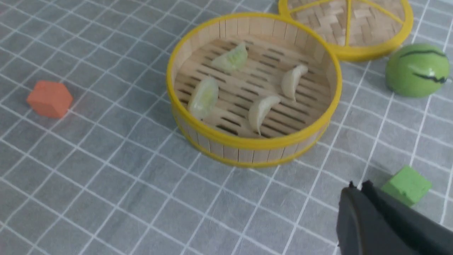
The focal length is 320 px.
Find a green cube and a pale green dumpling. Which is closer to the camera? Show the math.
Green cube: pixel (408, 186), depth ≈ 35.5 cm
Pale green dumpling: pixel (230, 61), depth ≈ 45.9 cm
Compare the depths: 35.5 < 45.9
Closer to the camera: green cube
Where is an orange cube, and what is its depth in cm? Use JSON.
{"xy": [49, 99], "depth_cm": 40.8}
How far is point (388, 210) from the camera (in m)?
0.093
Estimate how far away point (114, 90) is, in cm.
46.6
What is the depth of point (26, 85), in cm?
47.0
